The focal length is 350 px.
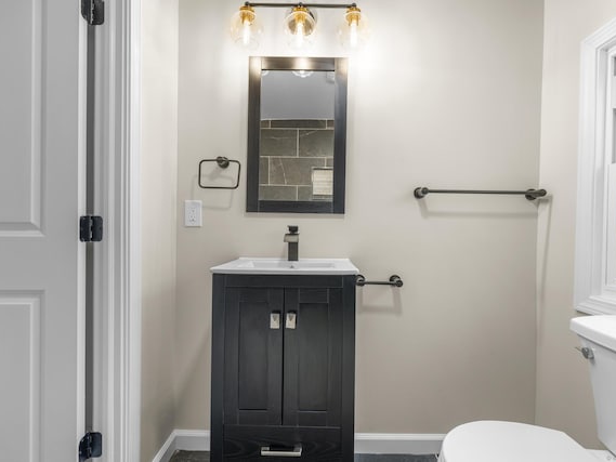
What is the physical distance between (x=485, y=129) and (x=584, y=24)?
525mm

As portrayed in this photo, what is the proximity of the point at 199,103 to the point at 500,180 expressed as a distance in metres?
1.52

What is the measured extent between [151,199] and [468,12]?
5.66 ft

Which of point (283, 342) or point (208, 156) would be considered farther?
point (208, 156)

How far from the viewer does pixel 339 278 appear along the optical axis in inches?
51.5

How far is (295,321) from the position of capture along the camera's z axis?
131 cm

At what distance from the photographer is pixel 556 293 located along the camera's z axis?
156cm

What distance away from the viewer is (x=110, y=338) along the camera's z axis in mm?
1251

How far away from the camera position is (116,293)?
4.12 feet

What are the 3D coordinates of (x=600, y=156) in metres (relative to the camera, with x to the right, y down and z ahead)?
(1.17, -0.30, 1.38)

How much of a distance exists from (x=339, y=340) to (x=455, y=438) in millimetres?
469

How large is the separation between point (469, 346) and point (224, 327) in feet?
3.89

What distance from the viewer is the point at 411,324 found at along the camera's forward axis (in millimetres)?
1714

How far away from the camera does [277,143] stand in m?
1.73

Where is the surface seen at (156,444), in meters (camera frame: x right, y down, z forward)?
(-0.66, 0.93, 1.55)

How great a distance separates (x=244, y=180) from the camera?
5.70 feet

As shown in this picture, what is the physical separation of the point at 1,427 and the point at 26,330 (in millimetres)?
334

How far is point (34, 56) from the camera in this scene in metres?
1.20

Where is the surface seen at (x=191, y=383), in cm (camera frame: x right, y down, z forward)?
(-57, 75, 175)

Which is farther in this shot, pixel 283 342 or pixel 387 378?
pixel 387 378
